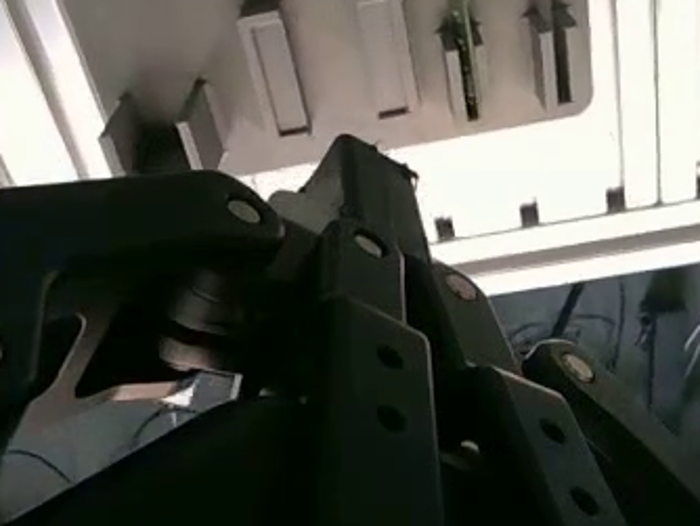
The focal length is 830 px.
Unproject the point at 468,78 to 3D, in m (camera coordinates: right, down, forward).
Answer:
(0.046, -0.072, 0.325)

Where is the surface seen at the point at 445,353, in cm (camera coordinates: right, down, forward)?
(1.3, 1.2, 11.6)

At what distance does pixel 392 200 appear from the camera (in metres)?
0.152

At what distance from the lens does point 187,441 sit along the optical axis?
81 millimetres

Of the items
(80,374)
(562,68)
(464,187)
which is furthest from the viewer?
(464,187)

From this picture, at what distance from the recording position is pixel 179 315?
0.111 metres

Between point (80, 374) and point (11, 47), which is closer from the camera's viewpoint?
point (80, 374)

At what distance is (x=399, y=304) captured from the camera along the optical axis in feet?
0.376

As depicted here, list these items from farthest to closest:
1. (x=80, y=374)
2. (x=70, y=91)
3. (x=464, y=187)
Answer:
(x=464, y=187) > (x=70, y=91) > (x=80, y=374)

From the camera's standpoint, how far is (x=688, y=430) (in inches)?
63.74

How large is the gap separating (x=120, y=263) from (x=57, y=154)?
0.304m

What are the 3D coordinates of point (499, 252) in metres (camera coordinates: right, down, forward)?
(0.072, -0.005, 0.405)

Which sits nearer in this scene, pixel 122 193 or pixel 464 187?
pixel 122 193

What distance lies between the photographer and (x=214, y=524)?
0.074 meters

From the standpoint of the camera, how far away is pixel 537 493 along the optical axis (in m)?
0.086

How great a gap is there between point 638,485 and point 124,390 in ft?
0.224

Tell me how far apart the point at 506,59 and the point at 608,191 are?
0.295 ft

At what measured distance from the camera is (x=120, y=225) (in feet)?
0.324

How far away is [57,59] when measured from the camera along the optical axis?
350mm

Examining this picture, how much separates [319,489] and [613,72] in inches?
12.63

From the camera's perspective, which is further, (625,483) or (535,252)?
(535,252)

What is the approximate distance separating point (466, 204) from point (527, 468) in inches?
12.10
